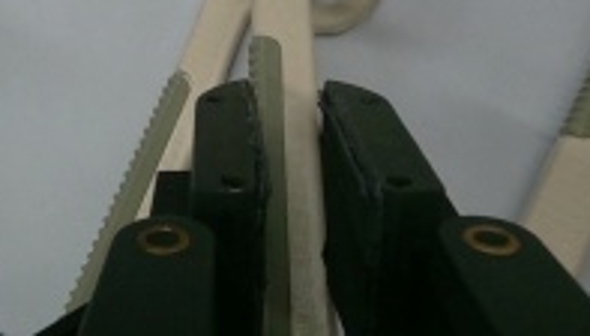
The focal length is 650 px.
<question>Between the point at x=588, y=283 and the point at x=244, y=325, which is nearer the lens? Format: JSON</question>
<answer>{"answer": "point at x=244, y=325"}</answer>
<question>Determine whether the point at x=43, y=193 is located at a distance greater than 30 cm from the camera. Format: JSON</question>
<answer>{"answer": false}</answer>
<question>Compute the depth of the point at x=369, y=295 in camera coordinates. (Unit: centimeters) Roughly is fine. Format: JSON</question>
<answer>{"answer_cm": 8}</answer>
